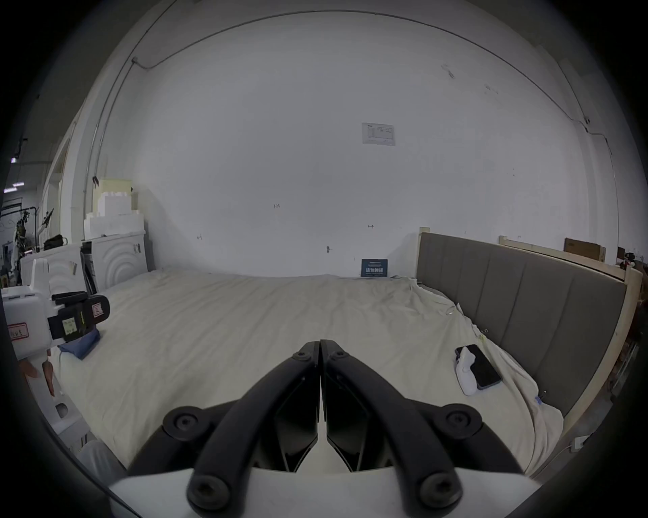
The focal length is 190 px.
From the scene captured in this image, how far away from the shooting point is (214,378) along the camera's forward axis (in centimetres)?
35.4

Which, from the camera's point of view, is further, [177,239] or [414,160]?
[177,239]

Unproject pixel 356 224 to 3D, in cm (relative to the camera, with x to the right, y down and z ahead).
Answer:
(20.2, -22.2, 119.3)

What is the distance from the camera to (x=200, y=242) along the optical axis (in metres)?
1.267

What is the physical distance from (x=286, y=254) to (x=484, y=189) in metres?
1.573

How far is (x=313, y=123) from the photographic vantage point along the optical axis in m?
1.069

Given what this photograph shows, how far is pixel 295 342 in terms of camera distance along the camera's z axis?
1.735 feet

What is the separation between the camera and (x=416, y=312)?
67.2 cm

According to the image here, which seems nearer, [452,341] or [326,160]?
[452,341]

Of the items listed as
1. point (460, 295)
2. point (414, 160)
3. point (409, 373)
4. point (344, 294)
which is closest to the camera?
point (409, 373)

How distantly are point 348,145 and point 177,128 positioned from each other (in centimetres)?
150.2

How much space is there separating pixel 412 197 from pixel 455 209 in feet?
1.155

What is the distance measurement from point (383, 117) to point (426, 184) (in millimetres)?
548

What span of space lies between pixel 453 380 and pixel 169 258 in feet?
6.345

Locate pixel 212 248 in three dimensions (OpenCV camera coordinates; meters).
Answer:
(-0.829, -0.082, 1.270)

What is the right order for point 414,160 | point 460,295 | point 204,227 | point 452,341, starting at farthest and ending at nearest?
point 204,227 → point 414,160 → point 460,295 → point 452,341

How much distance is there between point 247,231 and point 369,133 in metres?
1.056

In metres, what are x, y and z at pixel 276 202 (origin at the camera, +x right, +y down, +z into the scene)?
(-0.312, -0.368, 1.189)

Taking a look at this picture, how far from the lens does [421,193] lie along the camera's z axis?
112.4 centimetres

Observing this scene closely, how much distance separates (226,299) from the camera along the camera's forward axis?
0.795 m

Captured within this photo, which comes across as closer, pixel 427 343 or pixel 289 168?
pixel 427 343

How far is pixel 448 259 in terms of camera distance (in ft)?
2.448

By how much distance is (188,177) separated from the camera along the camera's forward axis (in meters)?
1.171
